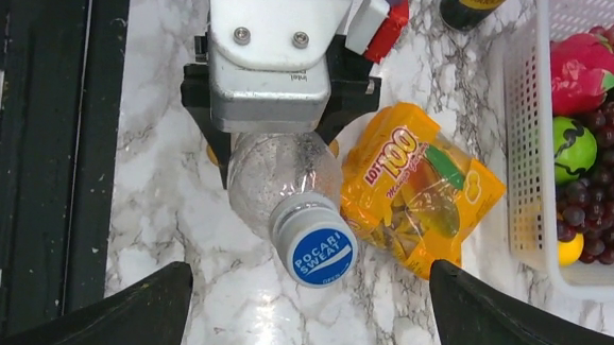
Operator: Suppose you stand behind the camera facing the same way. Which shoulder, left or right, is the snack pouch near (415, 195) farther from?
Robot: left
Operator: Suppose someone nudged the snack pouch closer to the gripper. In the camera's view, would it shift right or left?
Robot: left
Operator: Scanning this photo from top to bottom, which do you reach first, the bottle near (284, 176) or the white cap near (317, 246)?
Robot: the bottle
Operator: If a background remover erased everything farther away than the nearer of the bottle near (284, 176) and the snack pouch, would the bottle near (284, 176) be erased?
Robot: no
